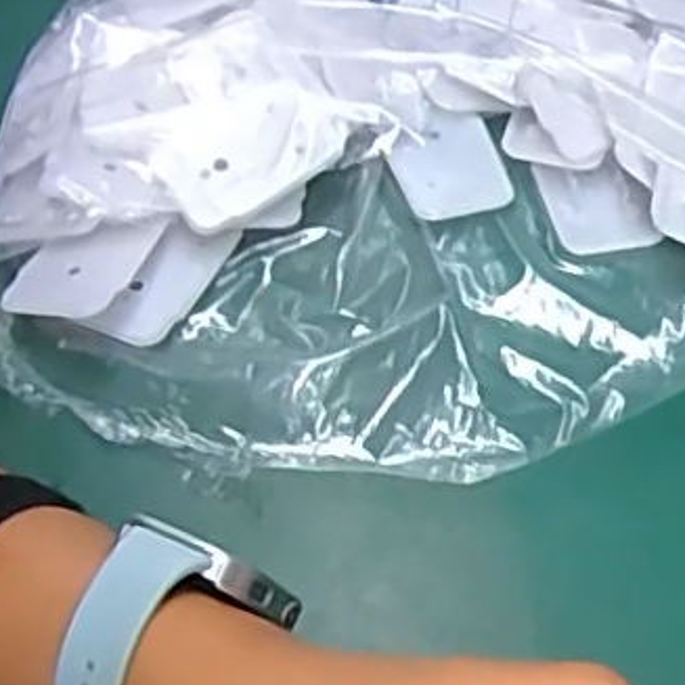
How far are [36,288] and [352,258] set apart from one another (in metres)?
0.115

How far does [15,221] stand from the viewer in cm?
46.1

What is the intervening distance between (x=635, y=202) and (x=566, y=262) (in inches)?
1.65

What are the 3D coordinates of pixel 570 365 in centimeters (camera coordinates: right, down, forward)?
(8.2, 0.8, 41.5)

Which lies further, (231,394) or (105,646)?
(231,394)

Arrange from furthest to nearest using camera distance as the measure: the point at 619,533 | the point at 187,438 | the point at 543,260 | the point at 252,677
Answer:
the point at 543,260 → the point at 187,438 → the point at 619,533 → the point at 252,677

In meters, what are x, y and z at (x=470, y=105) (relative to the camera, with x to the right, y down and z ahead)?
(0.054, -0.099, 0.490)

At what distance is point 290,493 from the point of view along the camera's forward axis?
395 mm

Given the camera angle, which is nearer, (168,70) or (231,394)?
(231,394)

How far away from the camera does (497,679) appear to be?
9.68 inches

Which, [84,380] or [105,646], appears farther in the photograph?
[84,380]

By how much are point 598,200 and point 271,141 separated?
0.131 meters

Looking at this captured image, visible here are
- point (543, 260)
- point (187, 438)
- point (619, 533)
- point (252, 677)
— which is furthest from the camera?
point (543, 260)

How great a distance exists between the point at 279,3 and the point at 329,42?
0.110ft

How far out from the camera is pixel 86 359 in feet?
1.395

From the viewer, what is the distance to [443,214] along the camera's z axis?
0.462 m

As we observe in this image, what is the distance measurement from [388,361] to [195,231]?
0.310 feet

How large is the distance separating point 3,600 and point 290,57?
0.847 ft

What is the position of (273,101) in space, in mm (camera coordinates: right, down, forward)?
(-27, -94, 467)

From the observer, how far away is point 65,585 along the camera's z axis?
0.979 feet

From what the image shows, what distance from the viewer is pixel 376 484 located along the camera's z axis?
1.279 feet

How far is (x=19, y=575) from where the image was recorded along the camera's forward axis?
30.3cm

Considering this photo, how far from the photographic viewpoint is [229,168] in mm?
453
